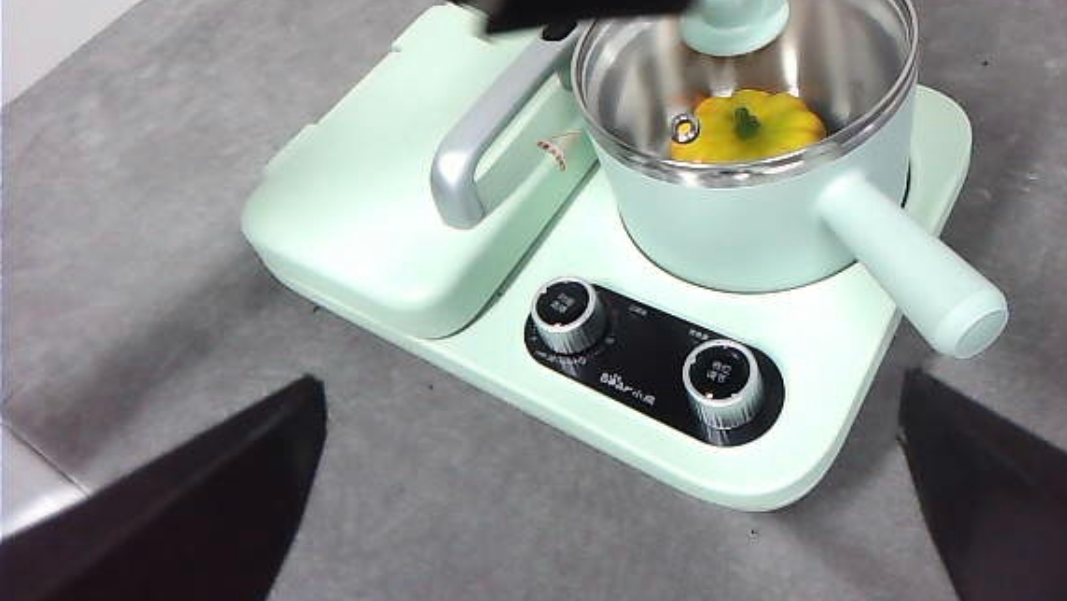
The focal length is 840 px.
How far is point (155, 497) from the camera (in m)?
0.087
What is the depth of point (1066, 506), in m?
0.083
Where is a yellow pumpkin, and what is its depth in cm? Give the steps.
Pixel: (752, 125)
Endpoints: (700, 125), (823, 125)
Apparent size = 823 − 700 = 123 px
Physical size ≈ 5.8 cm
Depth = focal length × physical size / apparent size = 840 × 5.8 / 123 = 39.6 cm
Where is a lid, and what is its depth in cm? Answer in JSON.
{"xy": [728, 75], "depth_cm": 42.2}
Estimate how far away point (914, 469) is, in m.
0.115
